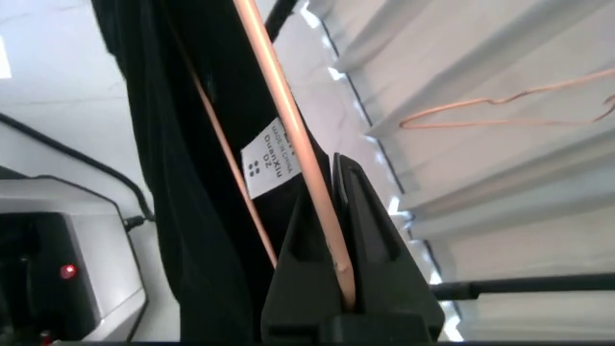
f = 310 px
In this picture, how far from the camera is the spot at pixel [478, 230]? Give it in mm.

about 1260mm

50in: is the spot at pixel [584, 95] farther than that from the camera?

no

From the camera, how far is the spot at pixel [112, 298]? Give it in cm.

about 65.8cm

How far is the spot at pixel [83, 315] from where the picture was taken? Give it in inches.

about 25.1in

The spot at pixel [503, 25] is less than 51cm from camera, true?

no

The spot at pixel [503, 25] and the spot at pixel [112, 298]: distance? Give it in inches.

about 53.1in

